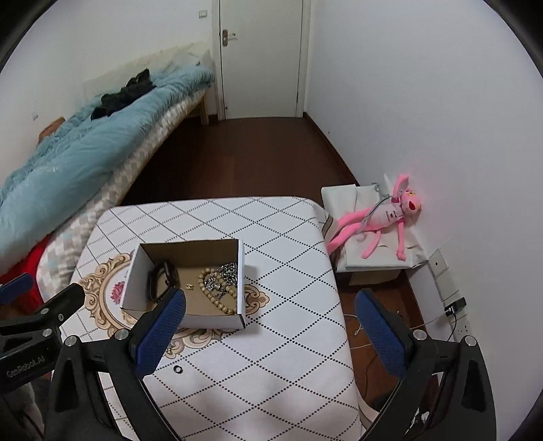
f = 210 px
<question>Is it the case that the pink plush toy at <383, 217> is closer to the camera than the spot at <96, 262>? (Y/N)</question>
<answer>N.</answer>
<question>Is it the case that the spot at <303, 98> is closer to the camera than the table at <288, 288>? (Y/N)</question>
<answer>N.</answer>
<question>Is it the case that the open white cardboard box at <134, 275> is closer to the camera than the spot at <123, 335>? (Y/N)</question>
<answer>N.</answer>
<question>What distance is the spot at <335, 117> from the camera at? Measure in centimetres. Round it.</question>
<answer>131 cm from the camera.</answer>
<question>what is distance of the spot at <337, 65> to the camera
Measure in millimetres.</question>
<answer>1064 mm or so.</answer>
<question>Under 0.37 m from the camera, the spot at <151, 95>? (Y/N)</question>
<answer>N.</answer>
